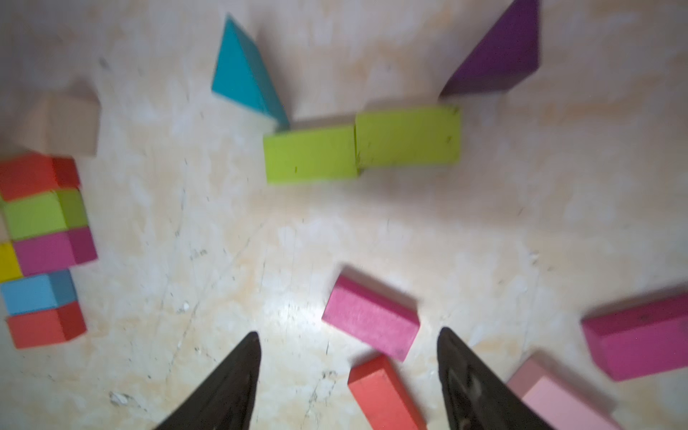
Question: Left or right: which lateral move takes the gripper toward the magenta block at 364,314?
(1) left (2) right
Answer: (2)

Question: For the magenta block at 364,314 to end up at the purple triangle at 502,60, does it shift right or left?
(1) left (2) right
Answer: (2)

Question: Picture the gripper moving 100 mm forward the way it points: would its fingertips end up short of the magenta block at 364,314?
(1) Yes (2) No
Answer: (2)

